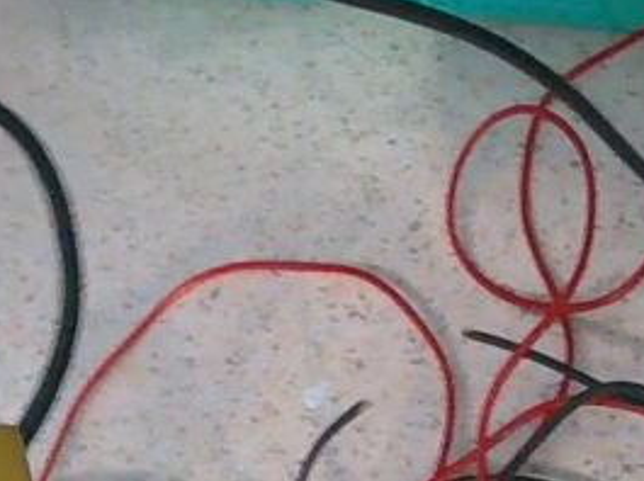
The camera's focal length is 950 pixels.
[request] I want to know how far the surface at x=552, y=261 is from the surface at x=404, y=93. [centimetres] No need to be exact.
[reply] 10
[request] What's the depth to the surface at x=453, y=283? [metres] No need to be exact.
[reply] 0.34
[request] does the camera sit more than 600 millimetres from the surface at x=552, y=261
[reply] Nope
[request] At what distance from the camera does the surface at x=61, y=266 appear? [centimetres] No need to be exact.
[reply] 42
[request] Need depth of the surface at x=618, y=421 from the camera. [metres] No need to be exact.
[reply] 0.30
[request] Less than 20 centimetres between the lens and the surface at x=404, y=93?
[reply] Nope
